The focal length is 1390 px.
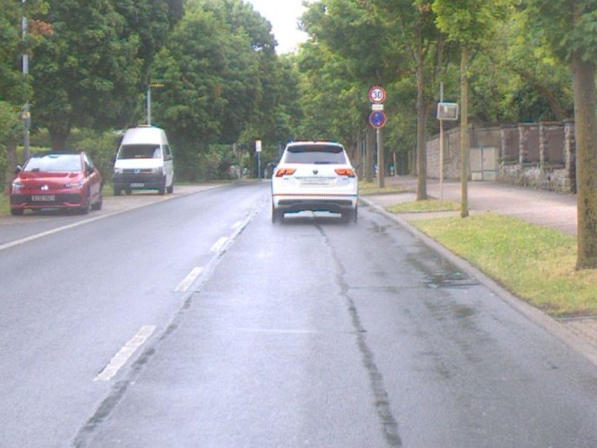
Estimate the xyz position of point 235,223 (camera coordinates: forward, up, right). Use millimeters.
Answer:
(26354, 15, -1171)

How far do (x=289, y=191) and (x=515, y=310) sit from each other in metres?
15.9

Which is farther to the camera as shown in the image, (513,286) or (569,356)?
(513,286)

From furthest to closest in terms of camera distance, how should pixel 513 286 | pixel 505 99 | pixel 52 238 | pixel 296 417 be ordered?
1. pixel 505 99
2. pixel 52 238
3. pixel 513 286
4. pixel 296 417

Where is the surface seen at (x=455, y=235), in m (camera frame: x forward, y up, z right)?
(21.31, -0.17, 2.41)

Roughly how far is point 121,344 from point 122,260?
783cm

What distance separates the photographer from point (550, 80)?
5511 centimetres

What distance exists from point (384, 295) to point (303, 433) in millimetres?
6515

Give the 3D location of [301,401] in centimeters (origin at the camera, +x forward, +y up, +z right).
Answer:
(815, -98, 2)

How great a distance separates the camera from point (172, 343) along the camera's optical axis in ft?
34.6

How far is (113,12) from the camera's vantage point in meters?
45.3

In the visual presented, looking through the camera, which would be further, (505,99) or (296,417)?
(505,99)

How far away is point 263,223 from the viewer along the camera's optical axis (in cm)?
2668

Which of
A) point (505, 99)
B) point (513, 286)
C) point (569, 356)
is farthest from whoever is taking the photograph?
point (505, 99)

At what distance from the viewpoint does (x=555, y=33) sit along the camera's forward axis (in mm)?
14710

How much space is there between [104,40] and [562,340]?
35.1m

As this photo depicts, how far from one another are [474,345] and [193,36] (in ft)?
230

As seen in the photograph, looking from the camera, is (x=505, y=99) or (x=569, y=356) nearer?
(x=569, y=356)

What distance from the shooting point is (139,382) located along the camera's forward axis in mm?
8765

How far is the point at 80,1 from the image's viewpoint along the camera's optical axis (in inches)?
1833

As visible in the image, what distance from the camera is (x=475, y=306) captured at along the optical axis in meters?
12.9

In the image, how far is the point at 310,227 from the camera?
25.3 metres

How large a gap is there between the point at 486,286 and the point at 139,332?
15.6ft
